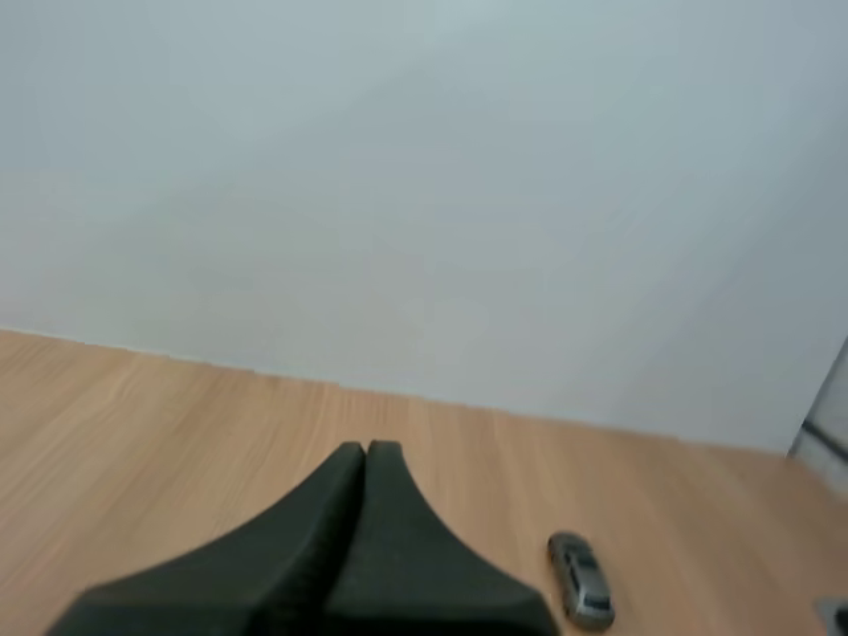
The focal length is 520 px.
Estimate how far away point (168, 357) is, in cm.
49.3
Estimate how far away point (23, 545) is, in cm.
28.0
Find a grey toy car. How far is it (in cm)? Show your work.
Position in the image: (587, 602)
Opposite edges: (560, 586), (603, 574)
Size in the image = sqrt((603 - 560)^2 + (586 - 574)^2) = 45 px
Physical size: about 2.6 cm
Depth = focal length * physical size / size in the image = 520 * 2.6 / 45 = 30.0 cm
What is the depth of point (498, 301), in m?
0.47
